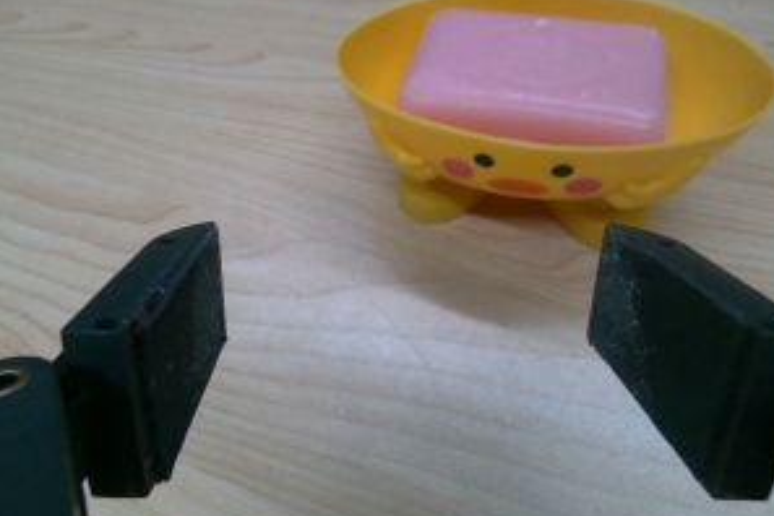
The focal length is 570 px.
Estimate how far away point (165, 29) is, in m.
0.305
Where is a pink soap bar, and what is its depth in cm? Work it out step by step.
Position in the image: (548, 79)
Edge pixels: (410, 67), (664, 89)
Span in the image = √((664 − 410)² + (89 − 67)²) = 255 px
Actual span ≈ 7.3 cm
Depth = focal length × actual span ÷ span in the image = 570 × 7.3 ÷ 255 = 16.3 cm
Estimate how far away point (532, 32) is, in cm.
17.8
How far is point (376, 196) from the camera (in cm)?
21.8
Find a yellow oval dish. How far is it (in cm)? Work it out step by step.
Position in the image: (725, 84)
Edge pixels: (345, 81), (737, 139)
Span in the image = √((737 − 345)² + (139 − 81)²) = 396 px
Actual span ≈ 11.2 cm
Depth = focal length × actual span ÷ span in the image = 570 × 11.2 ÷ 396 = 16.1 cm
